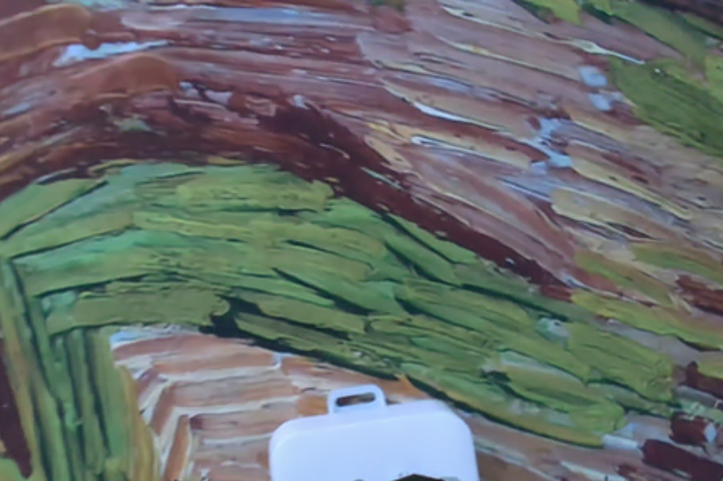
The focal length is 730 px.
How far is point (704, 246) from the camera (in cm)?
28.9
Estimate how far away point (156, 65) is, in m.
0.279
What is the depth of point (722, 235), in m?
0.289
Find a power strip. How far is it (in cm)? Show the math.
Location: (374, 451)
Endpoints: (270, 457), (471, 429)
Size in pixels = √((471 − 270)² + (457 − 429)²) = 203 px
True size ≈ 7.1 cm
Distance = focal length × true size ÷ size in pixels = 730 × 7.1 ÷ 203 = 25.5 cm
